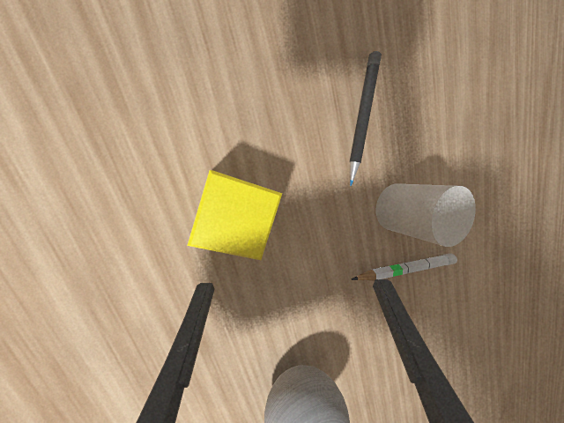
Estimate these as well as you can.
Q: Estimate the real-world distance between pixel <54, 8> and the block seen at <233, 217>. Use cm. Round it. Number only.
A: 12
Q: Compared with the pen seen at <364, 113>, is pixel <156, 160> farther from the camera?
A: No
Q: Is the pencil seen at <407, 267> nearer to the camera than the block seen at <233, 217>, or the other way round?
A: block
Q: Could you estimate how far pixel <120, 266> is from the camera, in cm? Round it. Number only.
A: 12
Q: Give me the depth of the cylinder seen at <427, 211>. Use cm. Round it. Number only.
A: 13
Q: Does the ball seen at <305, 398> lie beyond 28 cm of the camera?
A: No
